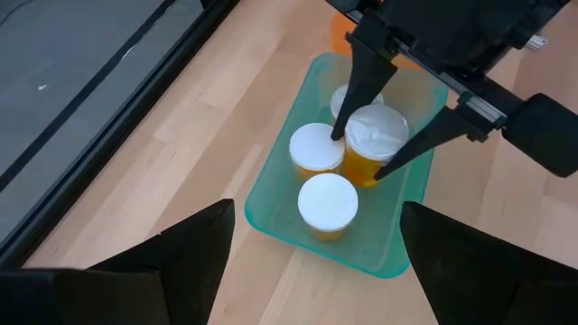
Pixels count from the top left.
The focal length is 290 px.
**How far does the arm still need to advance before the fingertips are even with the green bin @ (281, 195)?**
0.174 m in the pointing direction.

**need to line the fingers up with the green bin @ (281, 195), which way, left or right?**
Left, that's it.

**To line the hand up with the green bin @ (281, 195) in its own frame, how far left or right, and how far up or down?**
Move the gripper 0.021 m to the left and 0.075 m down.

